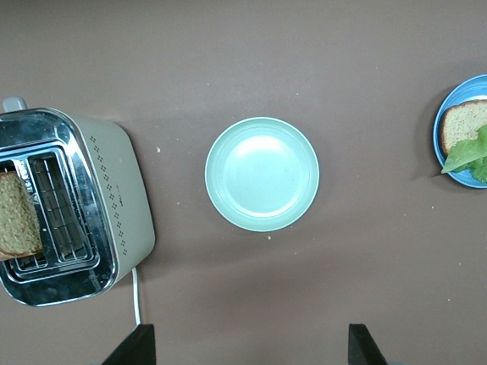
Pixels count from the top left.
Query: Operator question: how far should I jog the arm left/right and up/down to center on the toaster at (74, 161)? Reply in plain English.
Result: Just 23.6cm to the left and 9.7cm up.
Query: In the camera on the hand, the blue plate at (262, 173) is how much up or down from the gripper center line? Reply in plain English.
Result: Shift 8.5cm up to line up.
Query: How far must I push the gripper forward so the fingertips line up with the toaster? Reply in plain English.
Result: 24.6cm in the pointing direction.
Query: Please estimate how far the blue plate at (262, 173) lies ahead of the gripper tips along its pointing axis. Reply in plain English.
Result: The blue plate at (262, 173): 43.3cm.
